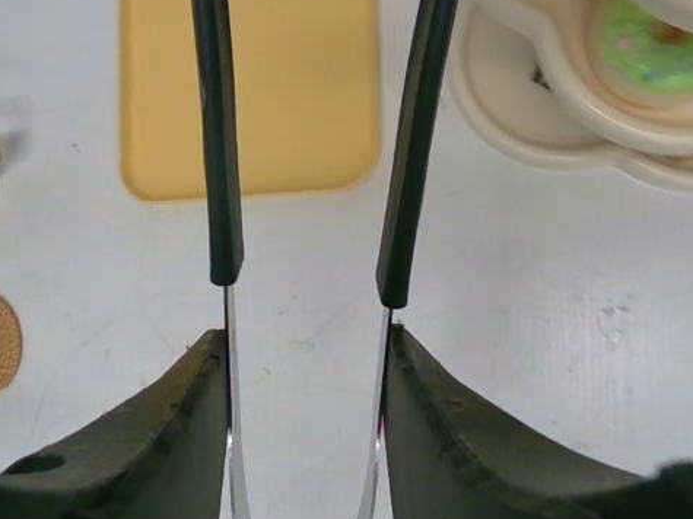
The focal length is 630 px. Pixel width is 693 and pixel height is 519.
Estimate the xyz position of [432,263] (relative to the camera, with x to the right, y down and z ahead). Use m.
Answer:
(0.063, 0.003, 0.467)

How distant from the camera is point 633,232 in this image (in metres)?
0.436

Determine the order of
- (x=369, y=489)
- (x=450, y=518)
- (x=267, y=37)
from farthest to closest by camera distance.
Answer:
(x=267, y=37)
(x=369, y=489)
(x=450, y=518)

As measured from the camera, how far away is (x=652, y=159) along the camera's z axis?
0.423 metres

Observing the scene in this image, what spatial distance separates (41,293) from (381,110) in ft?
1.115

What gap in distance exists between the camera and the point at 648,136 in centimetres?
31.2

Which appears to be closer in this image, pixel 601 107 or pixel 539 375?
pixel 601 107

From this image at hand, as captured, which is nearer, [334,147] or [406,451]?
[406,451]

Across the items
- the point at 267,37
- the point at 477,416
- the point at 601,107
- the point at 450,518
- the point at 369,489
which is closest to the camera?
the point at 450,518

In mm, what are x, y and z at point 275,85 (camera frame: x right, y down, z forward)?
(-58, -139, 501)

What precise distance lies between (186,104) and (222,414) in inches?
17.58

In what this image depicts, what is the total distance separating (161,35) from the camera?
1.731ft

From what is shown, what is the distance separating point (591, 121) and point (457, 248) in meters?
0.161

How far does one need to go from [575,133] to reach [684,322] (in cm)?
14.5

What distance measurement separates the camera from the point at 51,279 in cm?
54.7

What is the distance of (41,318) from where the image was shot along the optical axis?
1.800 feet

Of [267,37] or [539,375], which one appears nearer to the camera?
[539,375]

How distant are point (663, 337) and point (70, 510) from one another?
450 mm

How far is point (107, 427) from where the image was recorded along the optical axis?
0.281 ft

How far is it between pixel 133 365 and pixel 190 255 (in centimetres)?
10.6

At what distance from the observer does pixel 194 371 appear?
0.109 m

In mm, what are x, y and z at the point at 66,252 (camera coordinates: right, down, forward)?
(-249, -6, 545)

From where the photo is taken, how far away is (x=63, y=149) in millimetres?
550
